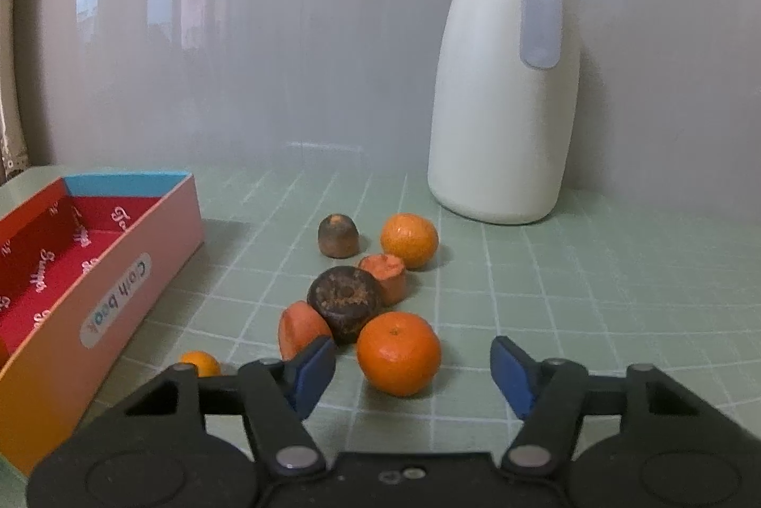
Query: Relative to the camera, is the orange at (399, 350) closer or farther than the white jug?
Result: closer
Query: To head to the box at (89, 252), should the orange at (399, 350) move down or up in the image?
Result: up
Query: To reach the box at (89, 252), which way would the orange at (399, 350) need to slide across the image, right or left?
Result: left
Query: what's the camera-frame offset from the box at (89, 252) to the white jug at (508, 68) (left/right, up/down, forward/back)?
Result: right 0.356 m, up 0.142 m, forward 0.017 m
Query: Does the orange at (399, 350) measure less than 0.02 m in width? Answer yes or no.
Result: no
